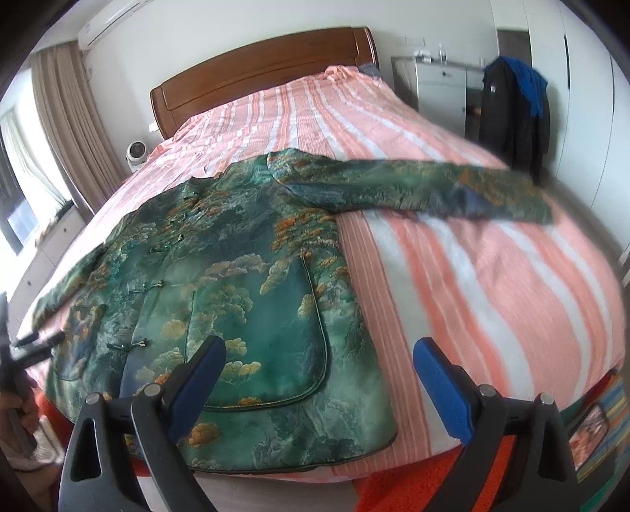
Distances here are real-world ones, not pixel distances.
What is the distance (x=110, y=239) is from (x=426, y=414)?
0.627 m

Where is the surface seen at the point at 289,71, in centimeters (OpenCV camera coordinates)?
(-19.6, -142.8, 130.5)

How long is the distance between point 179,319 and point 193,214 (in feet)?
0.764

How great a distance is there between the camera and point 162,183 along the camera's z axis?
0.692 metres

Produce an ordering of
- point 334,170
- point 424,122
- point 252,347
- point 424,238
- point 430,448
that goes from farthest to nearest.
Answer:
point 424,122 > point 334,170 > point 424,238 > point 252,347 > point 430,448

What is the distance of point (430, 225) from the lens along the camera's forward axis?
0.283 metres

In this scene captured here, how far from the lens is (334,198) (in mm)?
313

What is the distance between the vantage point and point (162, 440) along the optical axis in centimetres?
4.4

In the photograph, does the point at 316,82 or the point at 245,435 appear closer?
the point at 245,435

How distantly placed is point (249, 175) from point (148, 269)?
0.238 m

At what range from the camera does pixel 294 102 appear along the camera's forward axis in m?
1.193

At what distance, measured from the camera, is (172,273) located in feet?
0.910

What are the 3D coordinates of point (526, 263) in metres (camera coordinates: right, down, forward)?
(0.245, -0.010, 0.209)

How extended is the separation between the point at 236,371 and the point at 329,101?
4.710 feet

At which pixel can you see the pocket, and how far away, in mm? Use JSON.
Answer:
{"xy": [268, 335], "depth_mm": 194}

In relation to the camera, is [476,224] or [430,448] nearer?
[430,448]

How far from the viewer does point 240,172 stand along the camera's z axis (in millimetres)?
430

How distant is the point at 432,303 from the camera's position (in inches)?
8.38

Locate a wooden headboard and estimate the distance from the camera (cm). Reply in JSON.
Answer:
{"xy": [256, 83], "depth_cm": 133.7}
